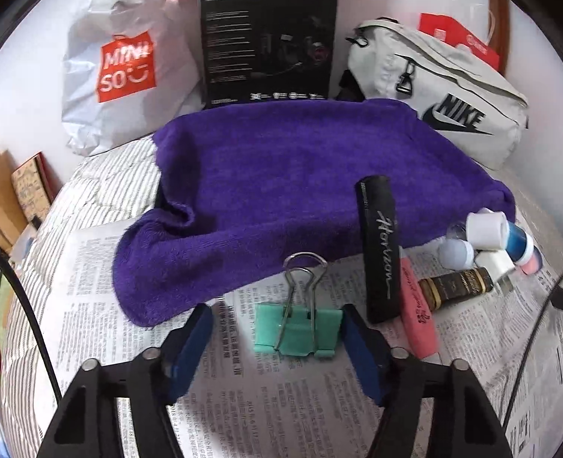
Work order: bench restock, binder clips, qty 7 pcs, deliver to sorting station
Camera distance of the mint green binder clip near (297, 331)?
0.100 meters
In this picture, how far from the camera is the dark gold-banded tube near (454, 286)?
0.119 meters
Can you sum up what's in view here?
A gripper is reaching toward a binder clip on newspaper, with a folded towel, some marker-like items and small caps or bottles nearby, and bags in the background.
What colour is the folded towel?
The towel is purple.
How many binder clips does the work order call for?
It calls for 7 pcs.
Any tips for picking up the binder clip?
Close the fingers gently on the sides of its body and keep clear of the thin wire handles so they don't bend or snag.
